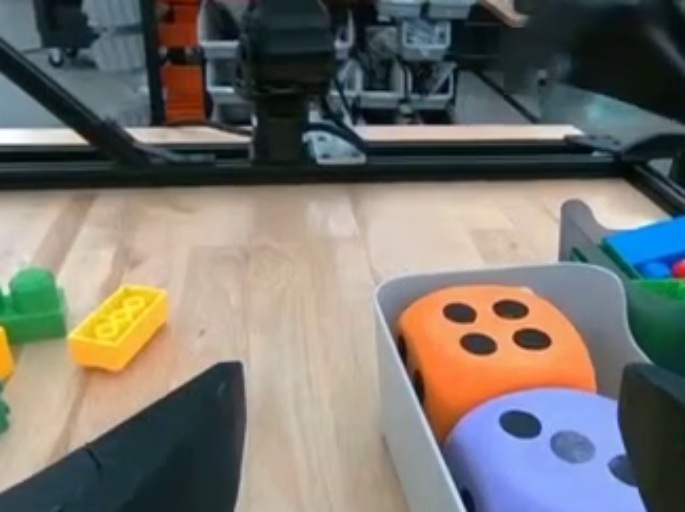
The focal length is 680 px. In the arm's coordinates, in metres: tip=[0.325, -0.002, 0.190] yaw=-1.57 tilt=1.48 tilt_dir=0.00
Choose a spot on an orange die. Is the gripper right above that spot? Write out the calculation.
Orange die: pixel (487, 342)
Going straight down, the gripper lands: below the image
Offset right in the image ≈ 0.041 m
Offset up in the image ≈ 0.174 m
Image right, in the arm's axes = (cos(yaw), sin(yaw)) = (cos(-1.57), sin(-1.57)) = (0.001, -1.000)
Image up, in the arm's axes = (-sin(yaw), cos(yaw)) = (1.000, 0.001)
Move = offset right × image right + offset up × image up = 0.041 × (0.001, -1.000) + 0.174 × (1.000, 0.001) = (0.174, -0.041) m
New position = tip + move = (0.325, -0.002) + (0.174, -0.041) = (0.499, -0.043) m
Length of the move = √(0.174² + (-0.041)²) = 0.179 m
Lined up (within 0.02 m)? 0.179 ≥ 0.02, so no
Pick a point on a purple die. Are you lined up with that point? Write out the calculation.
Purple die: pixel (534, 454)
Going straight down, the gripper lands: below the image
Offset right in the image ≈ 0.048 m
Offset up in the image ≈ 0.104 m
Image right, in the arm's axes = (cos(yaw), sin(yaw)) = (cos(-1.57), sin(-1.57)) = (0.001, -1.000)
Image up, in the arm's axes = (-sin(yaw), cos(yaw)) = (1.000, 0.001)
Move = offset right × image right + offset up × image up = 0.048 × (0.001, -1.000) + 0.104 × (1.000, 0.001) = (0.104, -0.048) m
New position = tip + move = (0.325, -0.002) + (0.104, -0.048) = (0.429, -0.050) m
Length of the move = √(0.104² + (-0.048)²) = 0.115 m
Lined up (within 0.02 m)? 0.115 ≥ 0.02, so no
